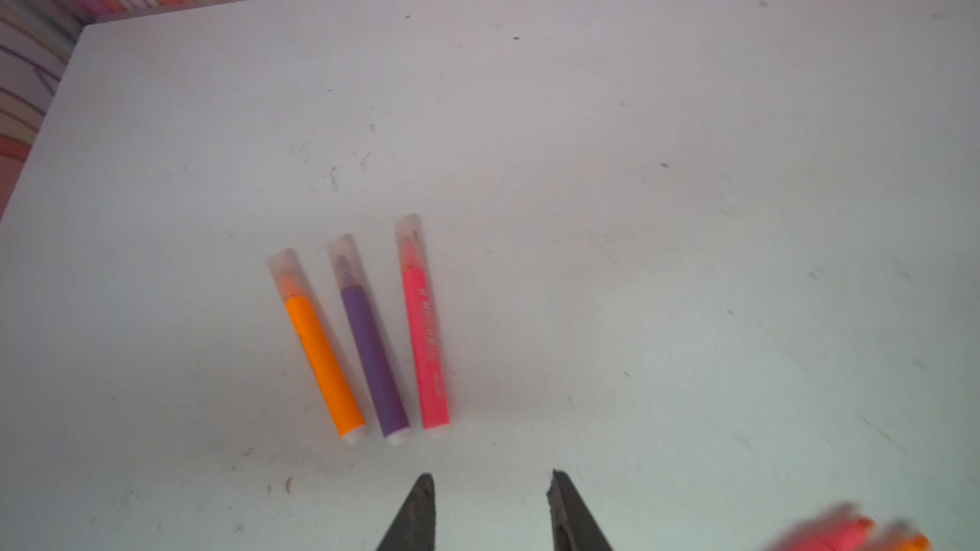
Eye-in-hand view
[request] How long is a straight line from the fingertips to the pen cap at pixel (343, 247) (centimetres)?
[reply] 21.0
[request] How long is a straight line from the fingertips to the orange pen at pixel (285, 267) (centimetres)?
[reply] 22.1
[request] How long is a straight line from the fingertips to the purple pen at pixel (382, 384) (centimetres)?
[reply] 13.9
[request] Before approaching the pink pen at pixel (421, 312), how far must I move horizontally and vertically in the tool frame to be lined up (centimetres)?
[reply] 4.2 to the left, then 2.5 down
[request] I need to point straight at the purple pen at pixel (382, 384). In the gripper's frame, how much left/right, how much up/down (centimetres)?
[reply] 6.4 to the left, then 5.6 down
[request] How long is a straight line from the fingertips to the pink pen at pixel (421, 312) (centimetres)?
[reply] 14.4
